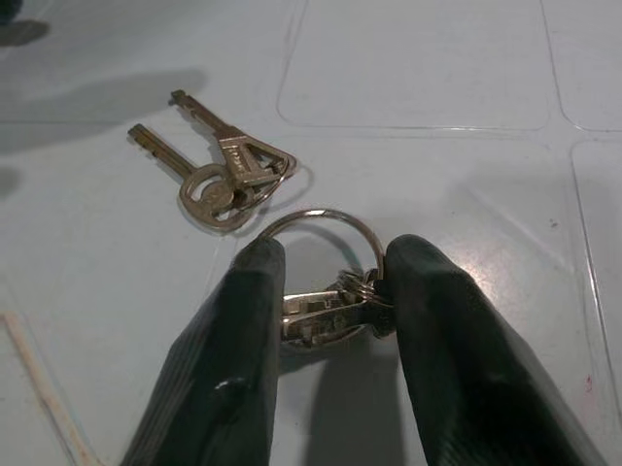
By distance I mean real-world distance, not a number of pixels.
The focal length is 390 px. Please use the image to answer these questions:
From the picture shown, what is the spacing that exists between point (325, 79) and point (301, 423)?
0.12 m

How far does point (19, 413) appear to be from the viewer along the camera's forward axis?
98mm

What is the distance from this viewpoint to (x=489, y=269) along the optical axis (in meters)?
0.12

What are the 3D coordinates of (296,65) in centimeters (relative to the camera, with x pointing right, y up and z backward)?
(-0.5, 6.6, -16.2)

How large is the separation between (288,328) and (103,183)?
0.261ft

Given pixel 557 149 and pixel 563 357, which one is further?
pixel 557 149

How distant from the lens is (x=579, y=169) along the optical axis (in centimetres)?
13.7

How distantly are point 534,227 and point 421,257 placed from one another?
5.4cm

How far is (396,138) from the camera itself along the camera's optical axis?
143 mm

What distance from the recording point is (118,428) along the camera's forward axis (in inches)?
3.79

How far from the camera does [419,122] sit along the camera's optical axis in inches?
5.79

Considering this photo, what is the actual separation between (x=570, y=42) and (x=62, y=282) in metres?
0.22

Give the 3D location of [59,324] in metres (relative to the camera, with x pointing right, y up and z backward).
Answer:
(-0.069, -0.027, -0.109)

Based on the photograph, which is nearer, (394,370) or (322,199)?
(394,370)

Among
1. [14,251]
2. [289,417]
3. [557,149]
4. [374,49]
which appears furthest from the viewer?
[374,49]

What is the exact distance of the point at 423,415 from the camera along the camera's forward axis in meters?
0.08

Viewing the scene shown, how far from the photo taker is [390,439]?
0.09 metres

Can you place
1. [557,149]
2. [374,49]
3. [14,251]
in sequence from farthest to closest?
[374,49] > [557,149] > [14,251]

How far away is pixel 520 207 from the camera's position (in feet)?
0.42

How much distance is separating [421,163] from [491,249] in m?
0.04

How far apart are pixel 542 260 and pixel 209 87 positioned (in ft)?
0.43

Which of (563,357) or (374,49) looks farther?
(374,49)

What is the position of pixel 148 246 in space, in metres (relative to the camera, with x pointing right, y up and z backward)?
(-0.049, -0.006, -0.121)
